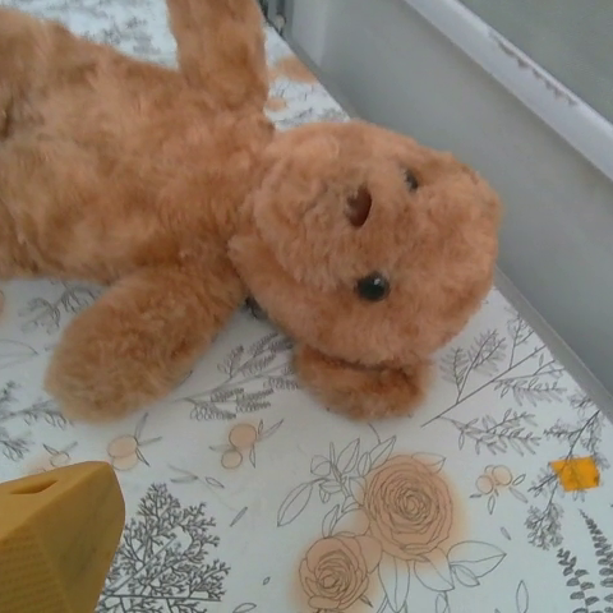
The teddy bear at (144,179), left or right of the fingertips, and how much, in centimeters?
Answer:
9.2 centimeters to the left
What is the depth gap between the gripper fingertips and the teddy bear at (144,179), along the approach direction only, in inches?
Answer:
5.3 inches
